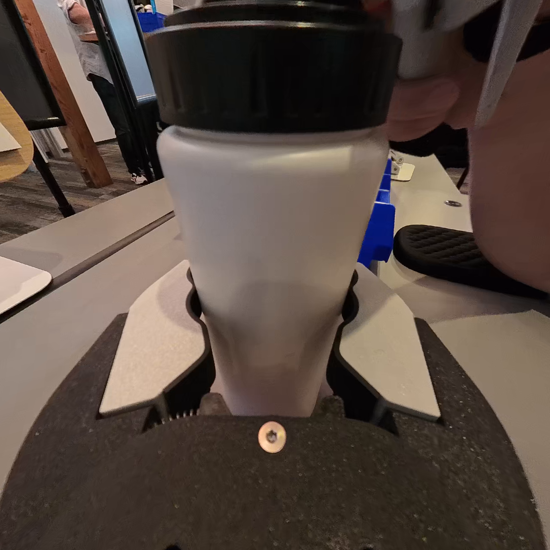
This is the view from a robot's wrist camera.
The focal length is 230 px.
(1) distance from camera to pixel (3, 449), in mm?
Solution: 157
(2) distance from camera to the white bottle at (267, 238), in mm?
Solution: 62
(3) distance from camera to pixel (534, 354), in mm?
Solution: 223
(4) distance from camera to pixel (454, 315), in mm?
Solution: 260
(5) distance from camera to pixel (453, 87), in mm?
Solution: 101
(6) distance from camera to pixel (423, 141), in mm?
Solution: 141
